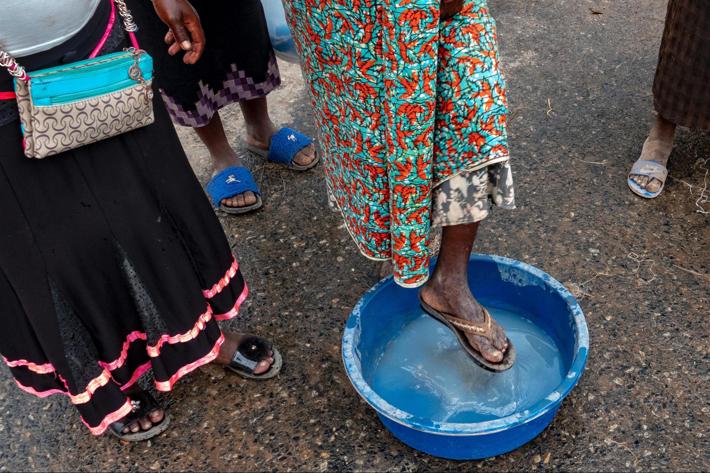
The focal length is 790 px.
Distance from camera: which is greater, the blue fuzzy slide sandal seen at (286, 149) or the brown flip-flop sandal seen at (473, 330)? the blue fuzzy slide sandal
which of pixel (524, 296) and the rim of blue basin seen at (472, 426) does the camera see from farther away pixel (524, 296)
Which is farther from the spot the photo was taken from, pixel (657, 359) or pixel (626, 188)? pixel (626, 188)
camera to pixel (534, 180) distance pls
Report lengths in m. around 2.22 m
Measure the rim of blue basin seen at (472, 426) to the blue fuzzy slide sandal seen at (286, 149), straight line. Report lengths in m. around 1.16 m
